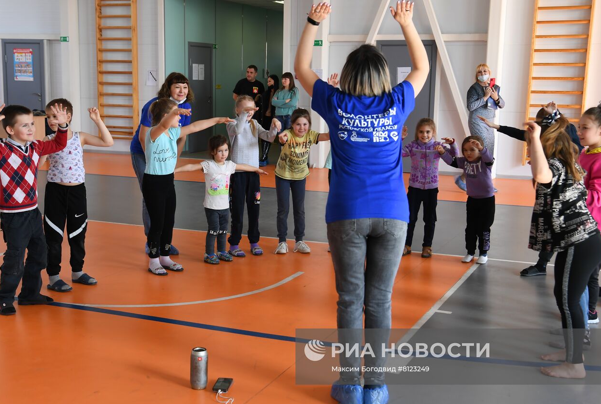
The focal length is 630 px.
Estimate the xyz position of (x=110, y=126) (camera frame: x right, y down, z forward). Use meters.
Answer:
(-4.27, -1.69, 14.22)

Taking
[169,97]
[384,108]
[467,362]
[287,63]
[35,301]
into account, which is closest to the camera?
[384,108]

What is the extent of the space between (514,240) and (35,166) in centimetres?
481

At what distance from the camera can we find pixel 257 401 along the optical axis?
3153 mm

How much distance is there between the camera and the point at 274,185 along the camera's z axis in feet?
33.6

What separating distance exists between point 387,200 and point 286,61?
10.2 meters

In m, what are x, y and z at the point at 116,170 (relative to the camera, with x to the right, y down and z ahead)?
(-3.34, -0.57, 11.54)

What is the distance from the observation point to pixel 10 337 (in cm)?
394

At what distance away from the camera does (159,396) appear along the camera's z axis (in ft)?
10.4

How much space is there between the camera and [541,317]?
14.6ft

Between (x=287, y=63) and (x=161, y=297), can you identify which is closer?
(x=161, y=297)

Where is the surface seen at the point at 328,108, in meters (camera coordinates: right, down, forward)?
(0.13, -0.44, 2.99)

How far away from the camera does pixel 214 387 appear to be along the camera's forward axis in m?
3.22

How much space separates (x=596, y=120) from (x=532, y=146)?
1051 mm

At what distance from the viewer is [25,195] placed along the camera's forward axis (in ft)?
14.0

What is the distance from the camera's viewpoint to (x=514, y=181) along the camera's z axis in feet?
36.9

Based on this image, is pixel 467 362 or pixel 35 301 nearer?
pixel 467 362

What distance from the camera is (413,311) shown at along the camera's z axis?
4.50 meters

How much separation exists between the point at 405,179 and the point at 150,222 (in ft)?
21.7

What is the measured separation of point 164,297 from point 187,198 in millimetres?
4308

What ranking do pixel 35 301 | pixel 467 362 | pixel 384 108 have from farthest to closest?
pixel 35 301
pixel 467 362
pixel 384 108

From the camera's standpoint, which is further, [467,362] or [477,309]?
[477,309]

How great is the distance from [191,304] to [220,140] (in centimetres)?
165
